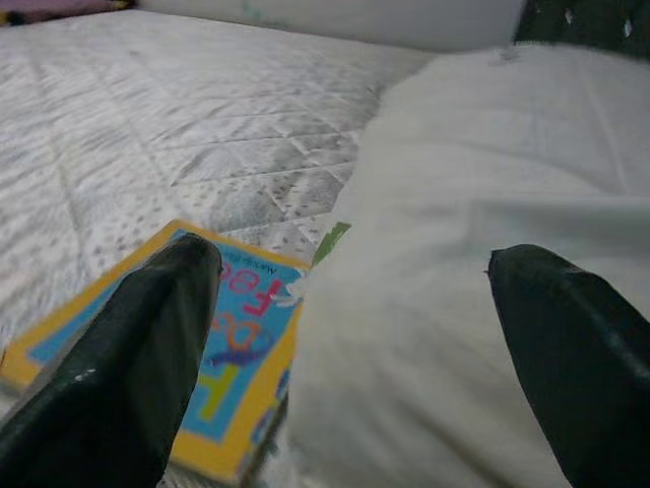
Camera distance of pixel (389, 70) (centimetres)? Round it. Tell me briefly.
Seen from the camera, pixel (389, 70) lies at a depth of 101 cm.

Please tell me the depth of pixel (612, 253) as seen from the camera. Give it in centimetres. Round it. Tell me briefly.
The estimated depth of pixel (612, 253) from the camera is 16 cm.

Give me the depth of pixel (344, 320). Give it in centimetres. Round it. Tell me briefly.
The range from the camera to pixel (344, 320) is 20 cm.

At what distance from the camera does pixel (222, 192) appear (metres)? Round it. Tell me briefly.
Looking through the camera, pixel (222, 192) is about 0.46 m away.

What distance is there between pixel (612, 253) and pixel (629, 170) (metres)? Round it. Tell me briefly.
From pixel (612, 253) to pixel (629, 170) it is 0.06 m.

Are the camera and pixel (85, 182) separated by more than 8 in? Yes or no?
Yes.

